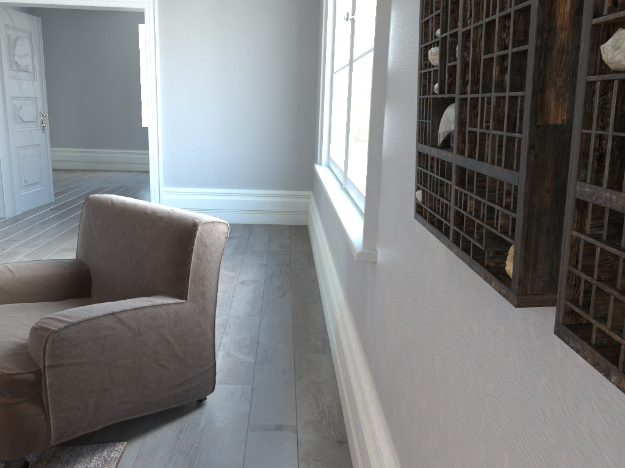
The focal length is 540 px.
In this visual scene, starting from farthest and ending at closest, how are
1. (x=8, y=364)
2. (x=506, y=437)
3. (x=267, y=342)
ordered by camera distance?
(x=267, y=342), (x=8, y=364), (x=506, y=437)

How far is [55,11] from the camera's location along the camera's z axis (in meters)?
8.82

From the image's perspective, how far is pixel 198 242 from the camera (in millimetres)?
2029

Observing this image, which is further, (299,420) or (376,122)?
(299,420)

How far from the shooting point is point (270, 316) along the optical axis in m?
3.20

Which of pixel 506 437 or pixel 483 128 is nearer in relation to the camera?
pixel 483 128

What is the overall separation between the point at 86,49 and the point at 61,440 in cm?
865

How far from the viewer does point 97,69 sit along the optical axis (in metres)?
9.06

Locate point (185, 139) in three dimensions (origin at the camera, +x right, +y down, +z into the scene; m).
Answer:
(-1.27, -0.92, 5.45)

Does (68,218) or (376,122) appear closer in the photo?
(376,122)

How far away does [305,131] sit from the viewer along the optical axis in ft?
18.0

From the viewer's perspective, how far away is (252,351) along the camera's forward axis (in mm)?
2748

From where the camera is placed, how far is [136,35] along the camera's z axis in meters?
8.96

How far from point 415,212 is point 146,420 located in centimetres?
160

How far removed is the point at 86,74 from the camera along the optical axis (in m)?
9.07

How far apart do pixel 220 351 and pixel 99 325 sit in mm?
1050

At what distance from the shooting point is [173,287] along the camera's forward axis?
205 centimetres

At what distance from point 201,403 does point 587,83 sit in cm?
212

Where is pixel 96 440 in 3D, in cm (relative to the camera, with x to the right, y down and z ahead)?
(-79, 77, 199)

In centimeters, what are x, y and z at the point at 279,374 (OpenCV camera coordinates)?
(-15, 67, 252)

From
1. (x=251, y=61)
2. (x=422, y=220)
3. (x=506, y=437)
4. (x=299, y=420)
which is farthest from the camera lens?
(x=251, y=61)

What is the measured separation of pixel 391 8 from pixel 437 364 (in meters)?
1.07

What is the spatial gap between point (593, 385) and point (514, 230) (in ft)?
0.57
